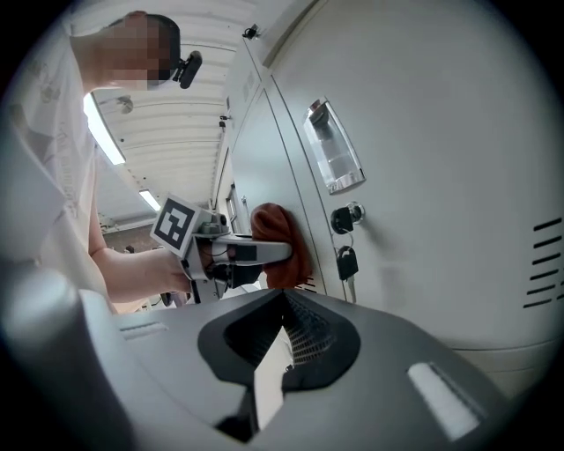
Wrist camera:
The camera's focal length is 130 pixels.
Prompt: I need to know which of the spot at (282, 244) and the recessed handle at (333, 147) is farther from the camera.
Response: The spot at (282, 244)

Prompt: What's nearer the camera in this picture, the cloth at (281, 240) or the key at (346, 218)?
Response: The key

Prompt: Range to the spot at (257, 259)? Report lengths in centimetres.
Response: 16.3 cm

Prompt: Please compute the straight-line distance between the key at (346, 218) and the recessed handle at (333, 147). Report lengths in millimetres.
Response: 73 mm

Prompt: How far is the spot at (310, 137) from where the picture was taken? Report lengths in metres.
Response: 0.139 m

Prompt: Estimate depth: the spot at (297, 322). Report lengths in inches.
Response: 3.2 in

